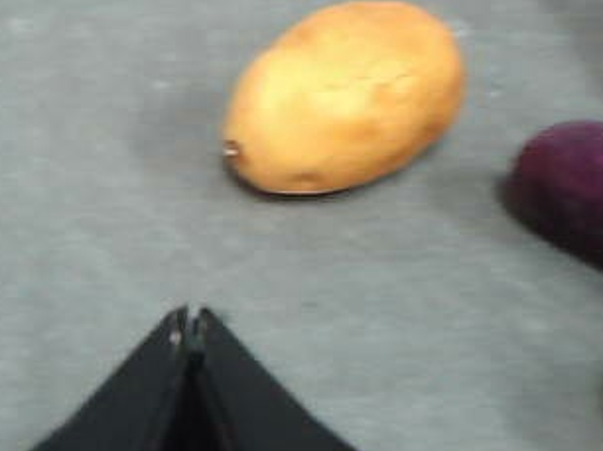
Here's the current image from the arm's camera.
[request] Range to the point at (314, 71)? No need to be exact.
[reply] It's about 29 centimeters away.
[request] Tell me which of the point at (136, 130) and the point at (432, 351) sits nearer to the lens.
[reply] The point at (432, 351) sits closer.
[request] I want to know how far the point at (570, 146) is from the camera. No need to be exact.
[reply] The depth is 30 centimeters.
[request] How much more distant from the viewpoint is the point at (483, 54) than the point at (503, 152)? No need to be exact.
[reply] Roughly 6 centimeters farther from the camera.
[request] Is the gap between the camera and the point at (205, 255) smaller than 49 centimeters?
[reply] Yes
